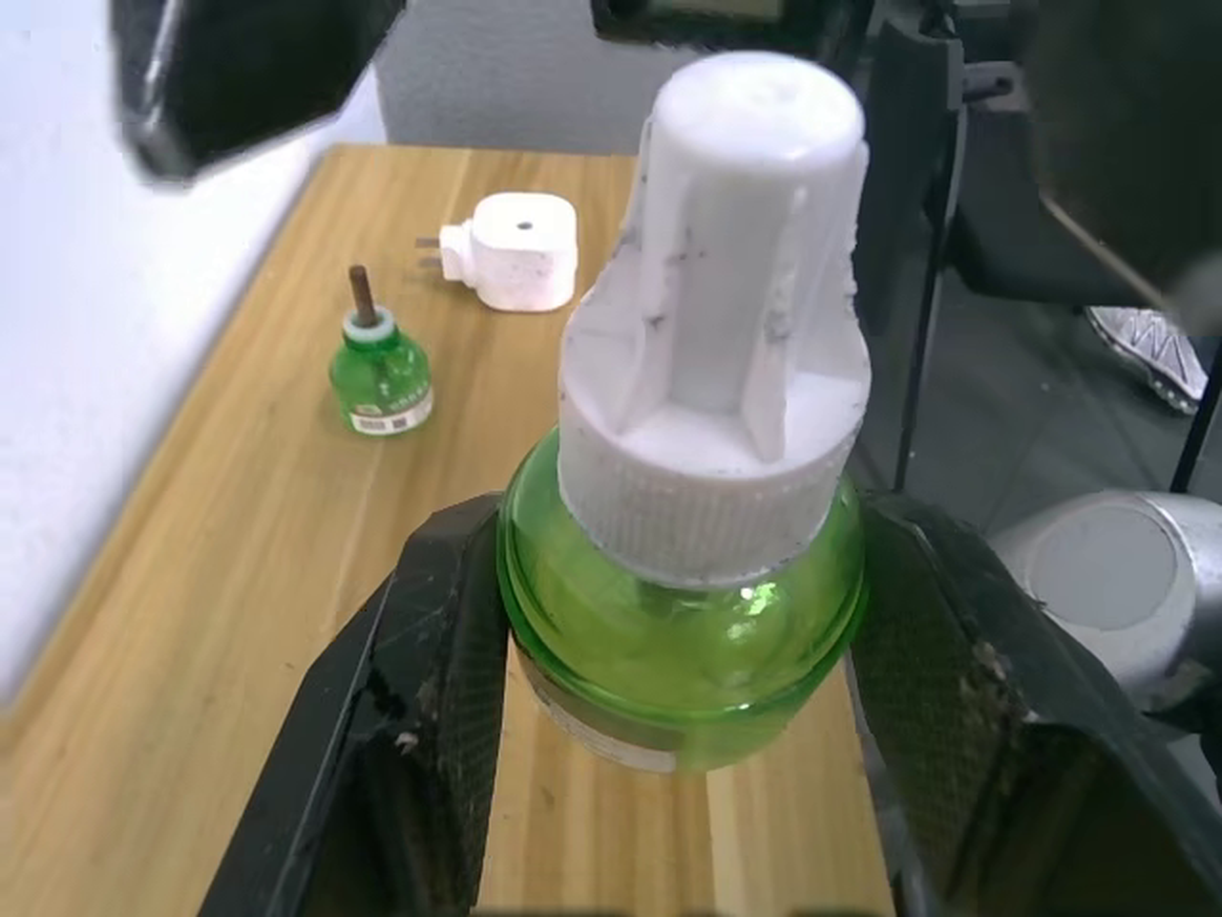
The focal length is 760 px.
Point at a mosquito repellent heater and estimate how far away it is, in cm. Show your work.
Position in the image: (516, 251)
Opposite edges: (438, 252), (577, 252)
Apparent size = 577 - 438 = 139 px
Real size: about 7.5 cm
Depth = focal length * real size / apparent size = 760 * 7.5 / 139 = 41.0 cm
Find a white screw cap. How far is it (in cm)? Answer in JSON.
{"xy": [724, 325], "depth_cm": 5.6}
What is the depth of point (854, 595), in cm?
8.1
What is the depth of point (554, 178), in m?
0.508
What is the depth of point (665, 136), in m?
0.054
